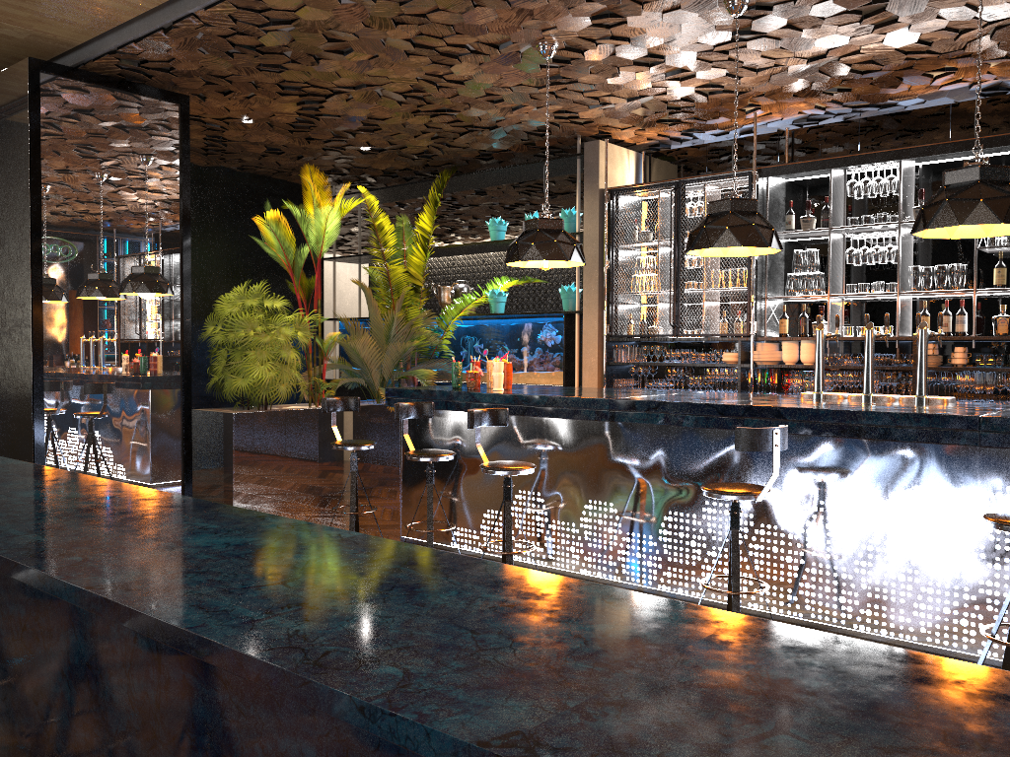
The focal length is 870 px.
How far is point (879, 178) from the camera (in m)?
7.221
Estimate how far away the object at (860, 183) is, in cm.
752.7
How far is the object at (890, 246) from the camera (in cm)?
721.8
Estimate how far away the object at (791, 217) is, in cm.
788.2
